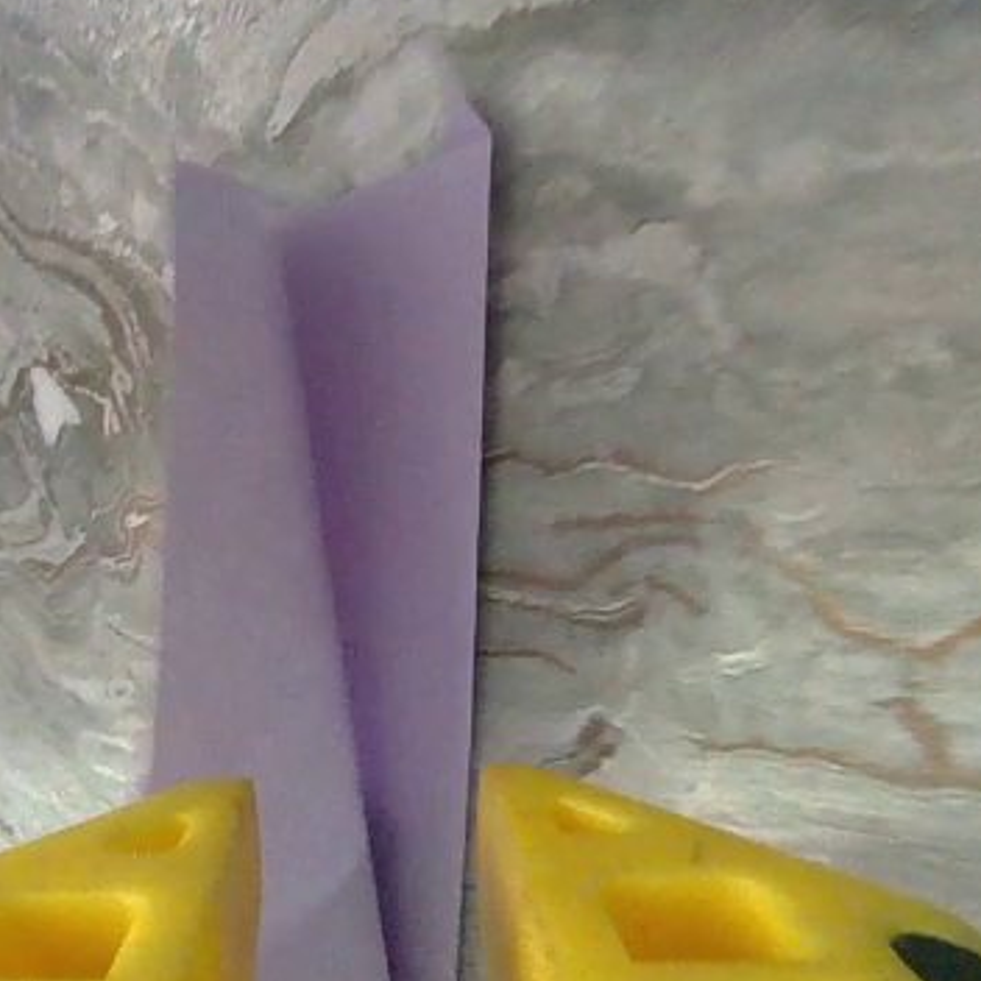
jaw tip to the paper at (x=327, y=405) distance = 8.9cm
